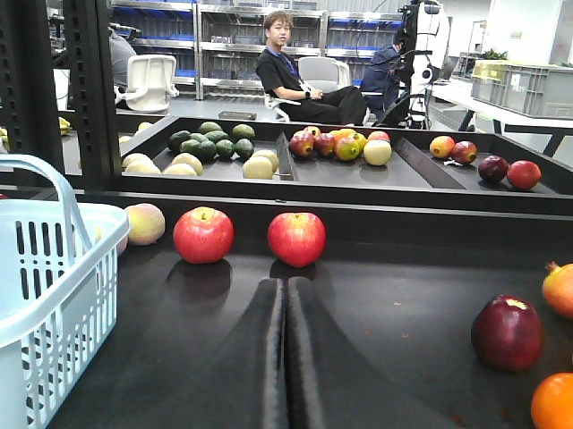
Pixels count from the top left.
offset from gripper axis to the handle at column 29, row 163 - left by 22cm / down by 4cm
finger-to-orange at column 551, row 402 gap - 42cm
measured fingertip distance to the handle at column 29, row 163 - 36cm
